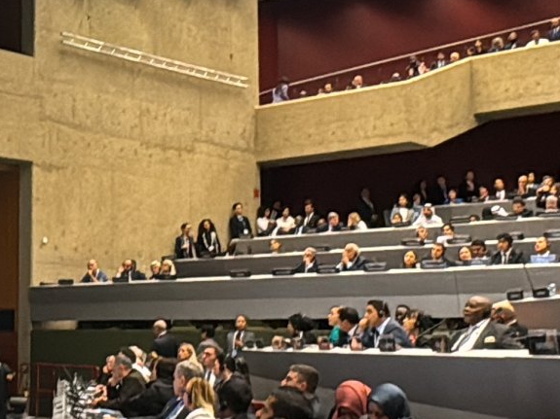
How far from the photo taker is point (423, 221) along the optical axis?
1449 centimetres

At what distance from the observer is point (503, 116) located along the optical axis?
17.9 meters

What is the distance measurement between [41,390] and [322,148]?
655 centimetres

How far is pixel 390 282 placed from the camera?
11.3 m

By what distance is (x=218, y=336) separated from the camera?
13083mm

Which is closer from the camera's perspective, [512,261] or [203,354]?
[203,354]

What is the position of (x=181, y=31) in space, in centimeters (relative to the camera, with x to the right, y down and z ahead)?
(-166, -302, 1760)

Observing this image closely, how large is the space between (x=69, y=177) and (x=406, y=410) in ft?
38.1

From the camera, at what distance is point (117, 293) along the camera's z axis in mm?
14058

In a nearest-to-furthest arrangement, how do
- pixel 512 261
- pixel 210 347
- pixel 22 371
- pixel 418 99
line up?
pixel 210 347 < pixel 512 261 < pixel 22 371 < pixel 418 99

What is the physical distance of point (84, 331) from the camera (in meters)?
14.3

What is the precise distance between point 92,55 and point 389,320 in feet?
30.3

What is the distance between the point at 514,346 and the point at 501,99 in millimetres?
12338

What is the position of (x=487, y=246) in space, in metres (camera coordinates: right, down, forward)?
(2.24, 0.41, 12.07)

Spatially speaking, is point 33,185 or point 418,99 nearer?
point 33,185

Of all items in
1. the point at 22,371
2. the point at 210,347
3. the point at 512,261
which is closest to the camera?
the point at 210,347

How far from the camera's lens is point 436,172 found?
19.7 metres

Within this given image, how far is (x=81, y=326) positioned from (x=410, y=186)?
24.7 feet

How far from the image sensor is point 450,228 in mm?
13867

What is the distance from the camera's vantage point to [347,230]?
14922mm

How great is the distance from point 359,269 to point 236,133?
6.86 metres

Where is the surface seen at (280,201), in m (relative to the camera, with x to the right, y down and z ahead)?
(-0.01, -0.15, 19.85)
